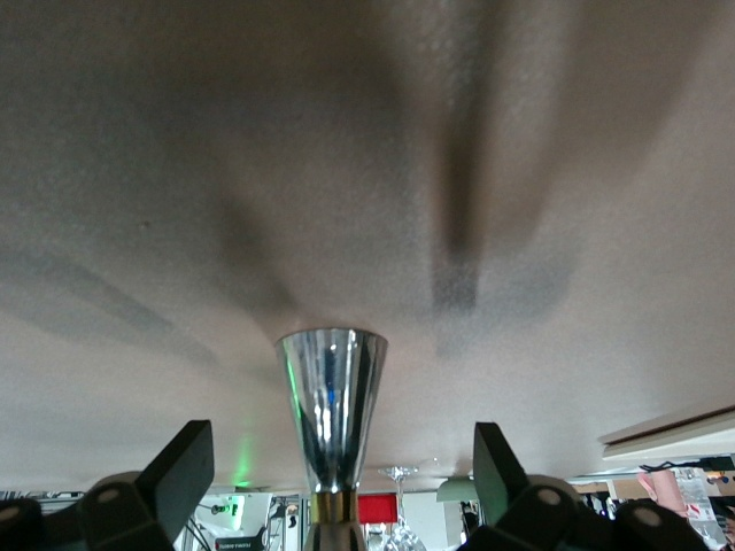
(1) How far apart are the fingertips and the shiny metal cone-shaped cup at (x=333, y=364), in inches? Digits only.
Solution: 1.5
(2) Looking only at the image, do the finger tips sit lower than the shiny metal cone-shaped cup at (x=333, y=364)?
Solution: yes
